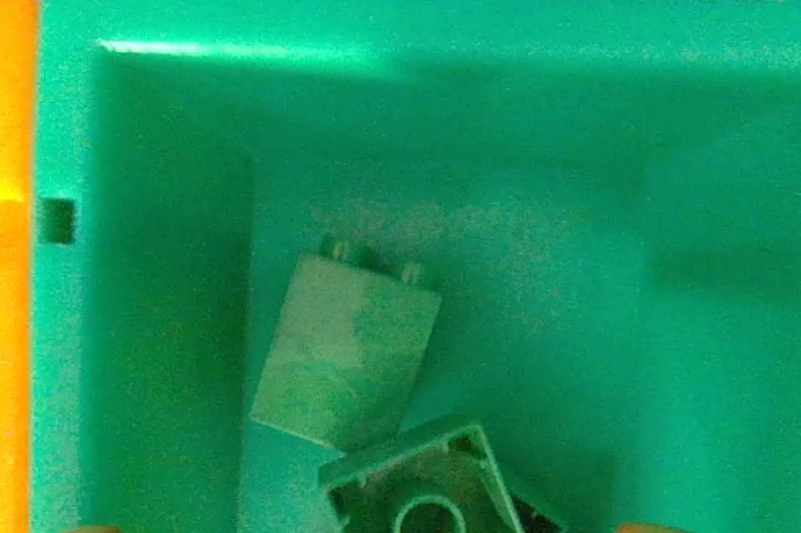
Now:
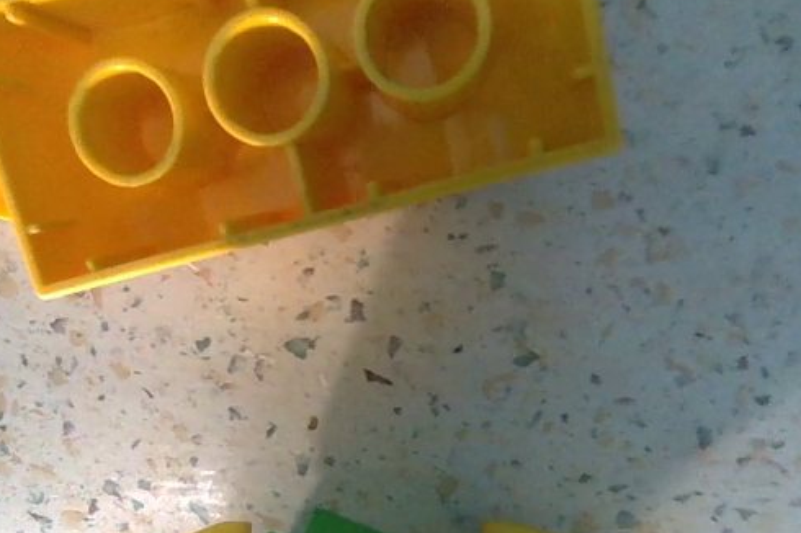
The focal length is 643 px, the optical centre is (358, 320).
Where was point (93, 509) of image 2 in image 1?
out of view
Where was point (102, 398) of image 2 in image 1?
out of view
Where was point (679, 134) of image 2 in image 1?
out of view
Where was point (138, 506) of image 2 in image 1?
out of view
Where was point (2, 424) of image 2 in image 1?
out of view
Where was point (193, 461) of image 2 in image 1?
out of view
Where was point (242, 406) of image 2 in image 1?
out of view
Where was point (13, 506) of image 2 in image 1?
out of view
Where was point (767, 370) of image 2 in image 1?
out of view
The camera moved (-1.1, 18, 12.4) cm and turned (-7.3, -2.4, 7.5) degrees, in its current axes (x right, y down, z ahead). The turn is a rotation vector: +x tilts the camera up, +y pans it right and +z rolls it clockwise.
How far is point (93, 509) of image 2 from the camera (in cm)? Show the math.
Same point in image 1: out of view, so can't triangulate
Depth ≈ 10.5 cm
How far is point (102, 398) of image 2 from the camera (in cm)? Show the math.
Same point in image 1: out of view, so can't triangulate
Depth ≈ 10.0 cm
